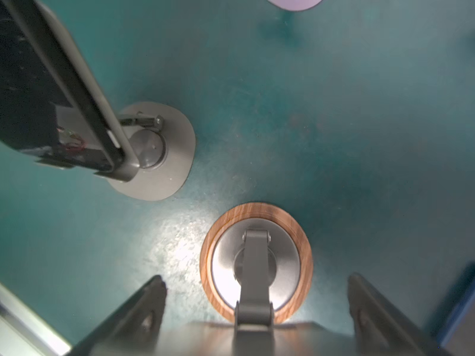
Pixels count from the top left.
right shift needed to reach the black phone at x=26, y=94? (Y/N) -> N
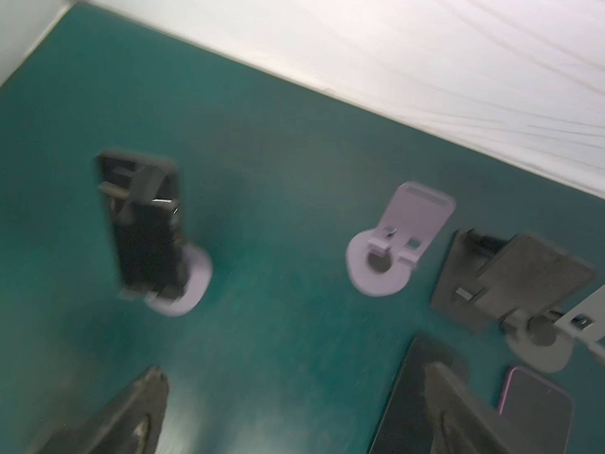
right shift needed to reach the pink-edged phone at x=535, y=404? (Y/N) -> Y
